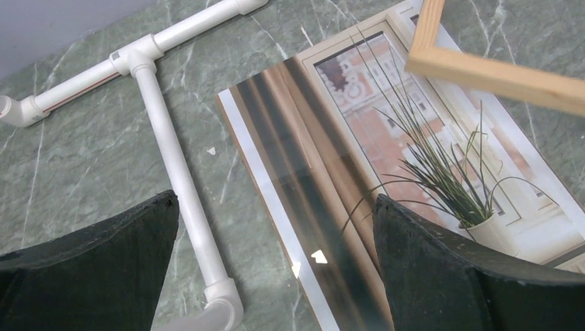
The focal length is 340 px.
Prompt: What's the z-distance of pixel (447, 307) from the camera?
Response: 7.9 centimeters

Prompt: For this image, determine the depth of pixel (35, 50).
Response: 49.8 centimeters

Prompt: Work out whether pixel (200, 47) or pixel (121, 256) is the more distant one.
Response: Pixel (200, 47)

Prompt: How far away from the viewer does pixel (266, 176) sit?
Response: 40.9 centimeters

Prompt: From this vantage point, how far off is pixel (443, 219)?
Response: 36.6 centimeters

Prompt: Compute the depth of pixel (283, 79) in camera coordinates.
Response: 44.0 centimeters

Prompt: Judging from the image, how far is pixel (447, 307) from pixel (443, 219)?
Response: 31.5 centimeters

